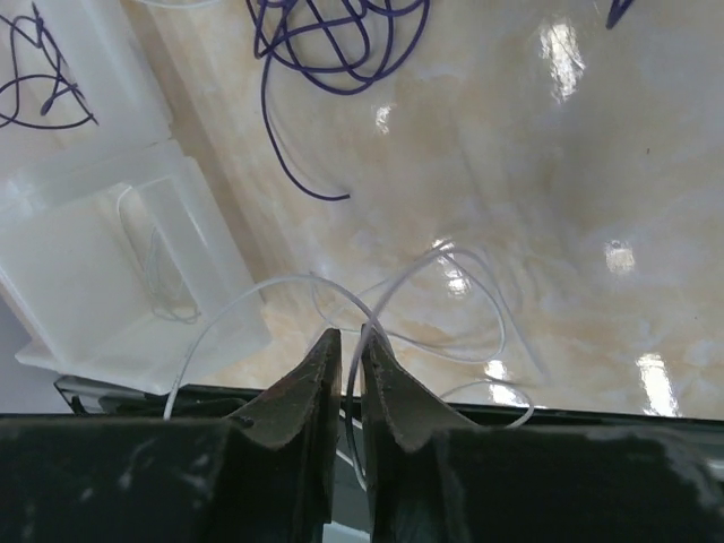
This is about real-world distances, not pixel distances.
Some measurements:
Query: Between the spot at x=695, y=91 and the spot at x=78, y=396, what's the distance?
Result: 800 millimetres
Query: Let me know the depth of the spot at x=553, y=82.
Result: 138 millimetres
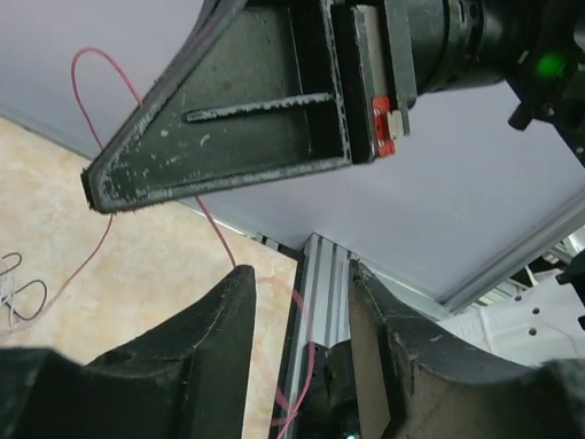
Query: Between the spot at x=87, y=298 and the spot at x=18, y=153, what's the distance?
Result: 234 millimetres
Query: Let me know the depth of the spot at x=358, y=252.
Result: 799 millimetres
